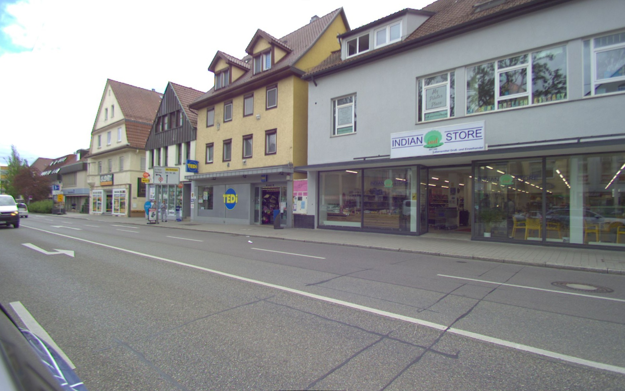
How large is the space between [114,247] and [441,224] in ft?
46.9

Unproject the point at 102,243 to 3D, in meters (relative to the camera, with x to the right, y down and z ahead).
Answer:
(-7.26, 1.69, 11.50)

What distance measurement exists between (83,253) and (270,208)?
1679cm

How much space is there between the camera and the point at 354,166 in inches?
583

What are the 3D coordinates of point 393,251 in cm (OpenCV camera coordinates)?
(277, 178, 1044)

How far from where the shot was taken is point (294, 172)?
18284 millimetres

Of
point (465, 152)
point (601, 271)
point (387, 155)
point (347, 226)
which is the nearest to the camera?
point (601, 271)

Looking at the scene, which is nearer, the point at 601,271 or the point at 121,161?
the point at 601,271

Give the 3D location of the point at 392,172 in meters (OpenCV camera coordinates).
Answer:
(4.35, -1.10, 16.76)

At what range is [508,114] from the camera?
1146cm

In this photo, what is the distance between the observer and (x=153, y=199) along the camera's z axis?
29.9m

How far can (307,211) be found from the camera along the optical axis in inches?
687

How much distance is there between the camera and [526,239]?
36.7ft

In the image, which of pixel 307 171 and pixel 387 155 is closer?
pixel 387 155

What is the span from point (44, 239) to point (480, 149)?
1681 cm

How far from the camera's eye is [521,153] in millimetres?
10845

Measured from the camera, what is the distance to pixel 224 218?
882 inches

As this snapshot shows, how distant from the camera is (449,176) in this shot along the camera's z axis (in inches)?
817

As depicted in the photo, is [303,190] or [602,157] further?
[303,190]

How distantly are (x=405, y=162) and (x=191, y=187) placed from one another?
17.7 metres

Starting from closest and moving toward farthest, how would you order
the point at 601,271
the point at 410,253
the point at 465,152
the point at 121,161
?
the point at 601,271 < the point at 410,253 < the point at 465,152 < the point at 121,161

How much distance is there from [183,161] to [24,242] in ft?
48.4

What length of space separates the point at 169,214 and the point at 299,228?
1531 cm
